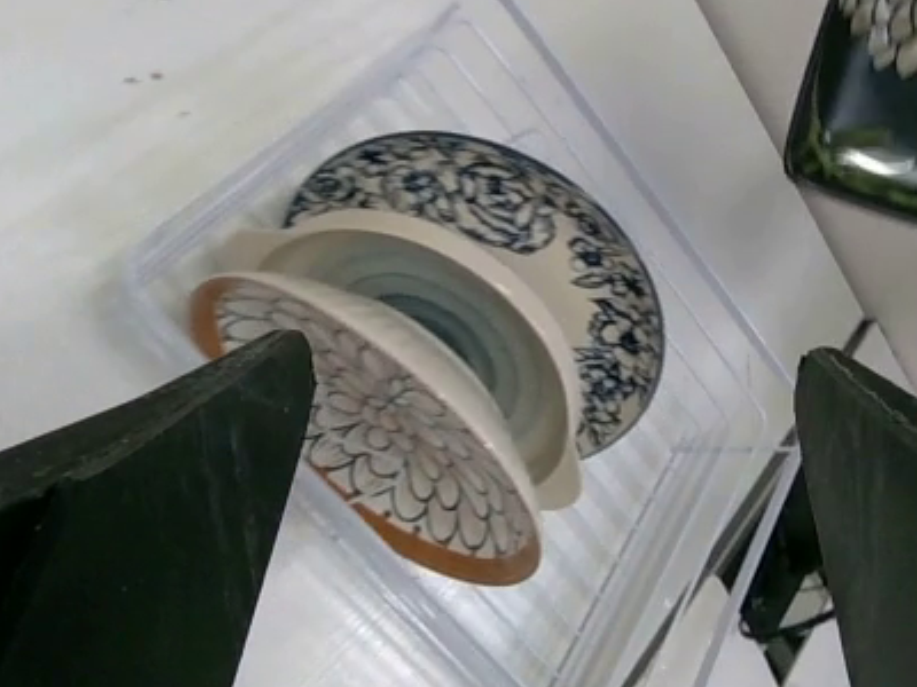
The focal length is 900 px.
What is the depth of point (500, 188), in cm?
44.9
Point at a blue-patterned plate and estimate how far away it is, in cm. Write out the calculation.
Position in the image: (471, 184)
Opposite edges: (356, 145), (657, 381)
Apparent size = sqrt((657 - 356)^2 + (381 - 145)^2) = 382 px
Real size ≈ 19.5 cm
Depth = focal length * real size / apparent size = 900 * 19.5 / 382 = 45.9 cm
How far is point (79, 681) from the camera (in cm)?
8.3
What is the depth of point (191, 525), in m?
0.106
